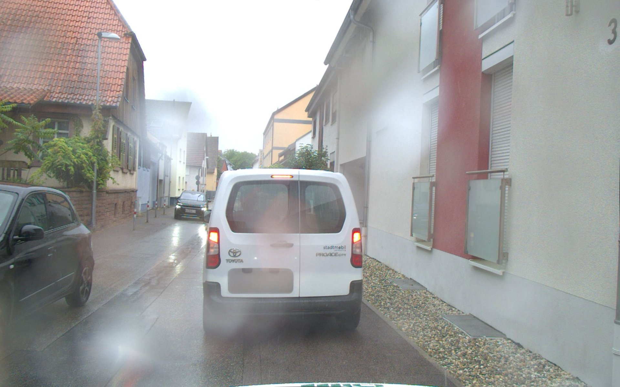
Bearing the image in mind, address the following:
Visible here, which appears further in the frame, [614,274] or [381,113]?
[381,113]

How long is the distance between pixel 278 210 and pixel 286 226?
18 cm

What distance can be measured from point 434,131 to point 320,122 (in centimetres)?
1844

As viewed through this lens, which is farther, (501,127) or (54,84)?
(54,84)

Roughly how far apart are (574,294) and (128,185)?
22.3 m

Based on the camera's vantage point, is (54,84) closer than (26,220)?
No

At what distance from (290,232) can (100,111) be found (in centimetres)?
1524

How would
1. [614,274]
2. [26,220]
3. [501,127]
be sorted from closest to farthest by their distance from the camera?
[614,274] → [26,220] → [501,127]

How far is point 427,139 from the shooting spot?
9453mm

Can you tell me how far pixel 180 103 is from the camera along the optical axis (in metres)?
59.3

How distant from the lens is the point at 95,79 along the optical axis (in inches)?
762

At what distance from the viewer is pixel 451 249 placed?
7.83m

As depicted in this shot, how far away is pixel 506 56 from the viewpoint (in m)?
6.31

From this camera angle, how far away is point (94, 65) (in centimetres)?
1982

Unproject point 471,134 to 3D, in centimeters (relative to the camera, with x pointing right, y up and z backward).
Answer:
(217, 74, -723)

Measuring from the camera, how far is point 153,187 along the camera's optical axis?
41222 mm

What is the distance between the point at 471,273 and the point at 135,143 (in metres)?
22.2

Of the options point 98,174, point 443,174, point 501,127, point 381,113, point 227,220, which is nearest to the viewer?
point 227,220

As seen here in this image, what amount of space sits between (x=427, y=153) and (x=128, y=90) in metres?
17.1

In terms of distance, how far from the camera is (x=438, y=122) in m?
9.18

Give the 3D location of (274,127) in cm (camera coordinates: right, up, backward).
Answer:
(-426, 624, -5431)

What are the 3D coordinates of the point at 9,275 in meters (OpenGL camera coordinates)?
(-2.77, -0.73, -4.73)

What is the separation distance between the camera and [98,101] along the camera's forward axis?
734 inches
